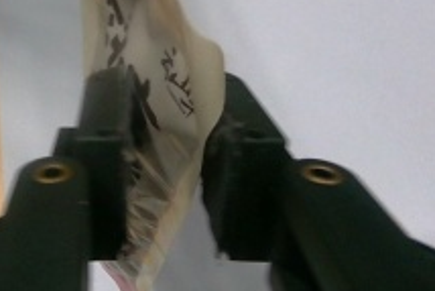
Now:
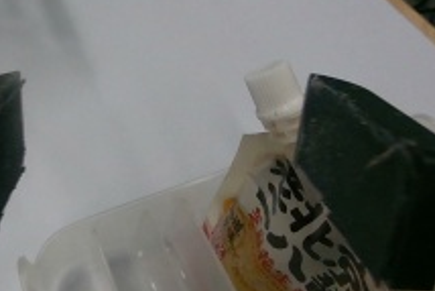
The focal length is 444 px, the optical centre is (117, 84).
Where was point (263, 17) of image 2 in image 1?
[421, 69]
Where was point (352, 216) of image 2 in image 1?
on the gripper
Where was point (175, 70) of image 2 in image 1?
[325, 126]
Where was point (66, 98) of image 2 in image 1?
hidden
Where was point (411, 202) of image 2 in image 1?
on the gripper
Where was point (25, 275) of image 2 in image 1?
out of view
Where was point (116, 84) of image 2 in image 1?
hidden
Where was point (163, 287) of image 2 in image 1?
out of view
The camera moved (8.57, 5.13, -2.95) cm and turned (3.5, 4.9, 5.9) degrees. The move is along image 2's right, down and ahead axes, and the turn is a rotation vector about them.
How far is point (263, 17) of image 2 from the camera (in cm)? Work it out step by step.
Same point in image 1: (421, 69)
Lens distortion: small
With the camera's turn undone = (421, 69) rotated by (-3.5, -4.9, -5.9) degrees = (366, 69)
Parallax in x = 366 - 263 = 103 px
Pixels from centre = 366 - 117 = 249 px
Depth = (focal length × move right - pixels from centre × move ahead) / parallax = (444 × 8.57 - 249 × (-2.95)) / 103 = (3805.08 - (-734.55)) / 103 = 4539.63 / 103 = 44.1 cm
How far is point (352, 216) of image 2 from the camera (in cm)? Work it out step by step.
Same point in image 1: it moves with the camera, so can't triangulate
Depth ≈ 8.1 cm
